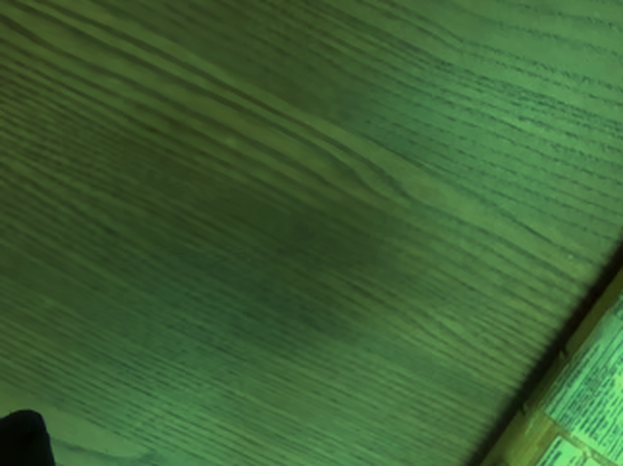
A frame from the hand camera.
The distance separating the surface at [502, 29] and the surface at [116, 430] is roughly 231 millimeters.
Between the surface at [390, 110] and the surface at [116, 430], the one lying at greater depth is the surface at [116, 430].
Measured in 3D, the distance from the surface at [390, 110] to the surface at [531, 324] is 107 millimeters.
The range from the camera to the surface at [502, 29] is 234 millimeters.
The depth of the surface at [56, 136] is 254 millimeters.
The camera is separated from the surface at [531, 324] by 257 millimeters.
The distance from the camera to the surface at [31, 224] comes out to 263 millimeters.
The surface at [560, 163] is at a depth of 242 millimeters.
